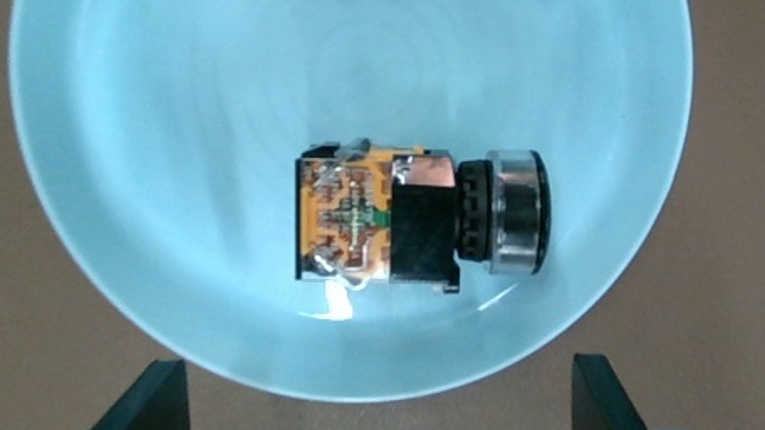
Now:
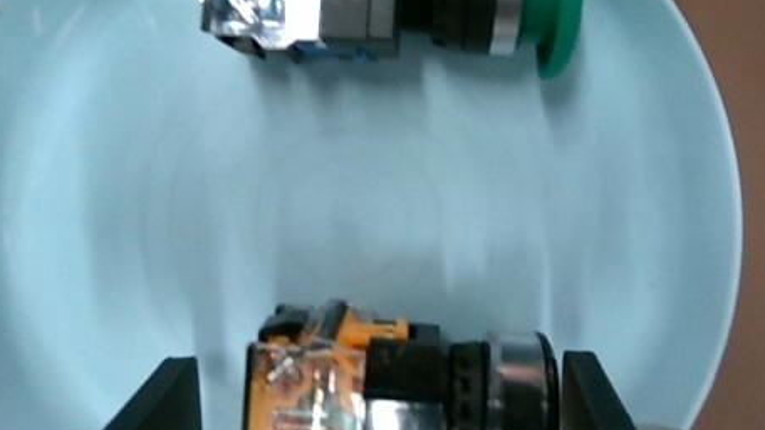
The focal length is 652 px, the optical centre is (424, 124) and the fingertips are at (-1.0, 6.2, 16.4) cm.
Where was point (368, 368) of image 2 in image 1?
[394, 176]
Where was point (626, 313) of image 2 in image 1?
[597, 142]
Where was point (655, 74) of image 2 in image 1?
out of view
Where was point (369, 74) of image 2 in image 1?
out of view
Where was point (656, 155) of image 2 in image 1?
[621, 6]
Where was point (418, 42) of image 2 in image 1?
out of view
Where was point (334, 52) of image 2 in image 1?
out of view
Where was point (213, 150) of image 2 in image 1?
[249, 15]
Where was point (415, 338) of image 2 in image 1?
[430, 155]
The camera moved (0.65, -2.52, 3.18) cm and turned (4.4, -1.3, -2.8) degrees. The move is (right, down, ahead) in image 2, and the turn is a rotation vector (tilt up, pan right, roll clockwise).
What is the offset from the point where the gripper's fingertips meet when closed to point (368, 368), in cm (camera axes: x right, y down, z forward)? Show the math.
Same point in image 1: (394, 176)
Lens distortion: small
Corrected for the turn = (394, 176) rotated by (-4.4, 1.3, 2.8) degrees = (405, 226)
Disparity in y = 226 - 368 = -142 px
Pixels from centre = 226 - 124 = 102 px
Depth = (focal length · move down - pixels from centre · move ahead) / disparity = (652 · (-2.52) - 102 · 3.18) / (-142) = (-1643.04 - 324.36) / (-142) = -1967.4 / (-142) = 13.9 cm
Right of the camera = (x - centre x) · depth / focal length = (368 - 424) · 13.9 / 652 = -1.2 cm
Down from the camera = (y - centre y) · depth / focal length = (368 - 124) · 13.9 / 652 = 5.2 cm
Offset = (right, down, depth) - fingertips = (-1.2, 5.2, 13.9) - (-1.0, 6.2, 16.4) = (-0.2, -1.0, -2.5) cm
Between the fingers? maybe
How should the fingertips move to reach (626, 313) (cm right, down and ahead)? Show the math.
Same point in image 1: (597, 142)
Lens distortion: small
Corrected for the turn = (597, 142) rotated by (-4.4, 1.3, 2.8) degrees = (612, 201)
Disparity in y = 201 - 313 = -112 px
Pixels from centre = 201 - 124 = 77 px
Depth = (focal length · move down - pixels from centre · move ahead) / disparity = (652 · (-2.52) - 77 · 3.18) / (-112) = (-1643.04 - 244.86) / (-112) = -1887.9 / (-112) = 16.9 cm
Right of the camera = (x - centre x) · depth / focal length = (626 - 424) · 16.9 / 652 = 5.2 cm
Down from the camera = (y - centre y) · depth / focal length = (313 - 124) · 16.9 / 652 = 4.9 cm
Offset = (right, down, depth) - fingertips = (5.2, 4.9, 16.9) - (-1.0, 6.2, 16.4) = (6.2, -1.3, 0.5) cm
Between the fingers? no
